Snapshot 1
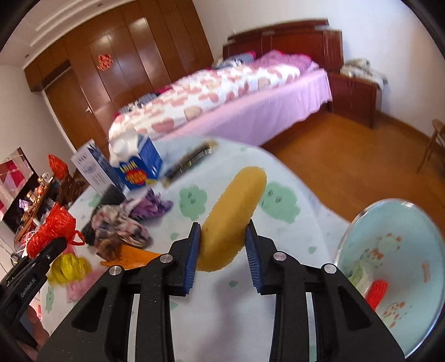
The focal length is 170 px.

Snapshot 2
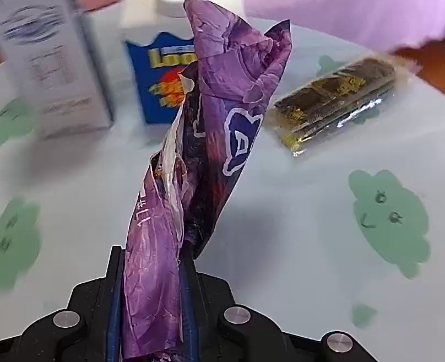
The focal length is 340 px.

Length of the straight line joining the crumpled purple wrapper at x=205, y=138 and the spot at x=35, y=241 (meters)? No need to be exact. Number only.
0.13
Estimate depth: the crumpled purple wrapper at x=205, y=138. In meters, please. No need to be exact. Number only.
0.11
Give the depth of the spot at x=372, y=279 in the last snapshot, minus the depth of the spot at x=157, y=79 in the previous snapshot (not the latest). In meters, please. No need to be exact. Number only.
-2.52
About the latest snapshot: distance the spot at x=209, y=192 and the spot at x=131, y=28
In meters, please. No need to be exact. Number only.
0.13
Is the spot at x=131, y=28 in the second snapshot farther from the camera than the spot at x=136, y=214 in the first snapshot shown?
No.
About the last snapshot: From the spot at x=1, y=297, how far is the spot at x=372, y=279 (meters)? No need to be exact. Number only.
0.20
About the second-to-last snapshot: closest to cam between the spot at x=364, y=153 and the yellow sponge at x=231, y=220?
yellow sponge at x=231, y=220
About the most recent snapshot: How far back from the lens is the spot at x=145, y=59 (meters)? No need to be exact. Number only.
0.20
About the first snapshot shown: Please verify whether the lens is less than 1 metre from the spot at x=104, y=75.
No.
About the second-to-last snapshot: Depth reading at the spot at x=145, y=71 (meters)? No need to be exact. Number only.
2.47
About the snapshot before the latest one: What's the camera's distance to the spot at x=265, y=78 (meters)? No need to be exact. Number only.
1.00
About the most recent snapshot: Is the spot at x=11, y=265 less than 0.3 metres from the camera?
Yes.
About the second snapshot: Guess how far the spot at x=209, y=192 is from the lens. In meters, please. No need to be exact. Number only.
0.11
